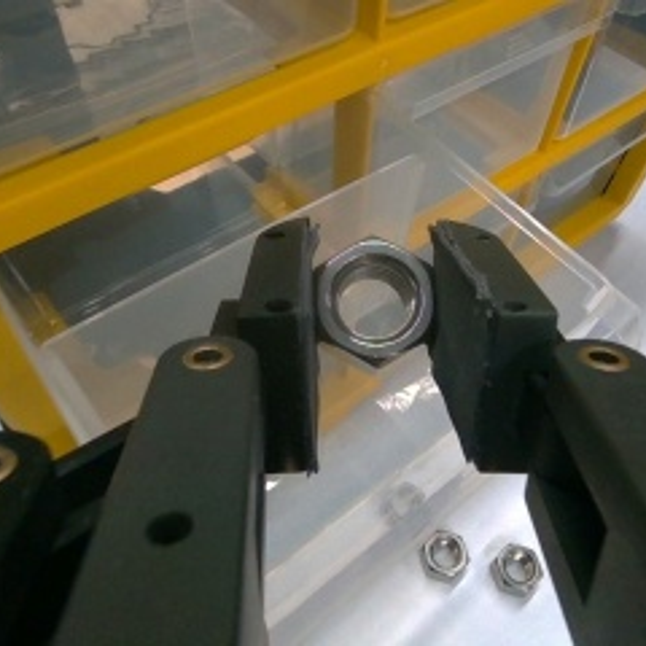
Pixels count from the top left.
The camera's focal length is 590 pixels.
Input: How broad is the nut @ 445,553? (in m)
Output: I'd say 0.022 metres.
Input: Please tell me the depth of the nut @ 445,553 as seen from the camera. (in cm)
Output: Looks like 28.7 centimetres.
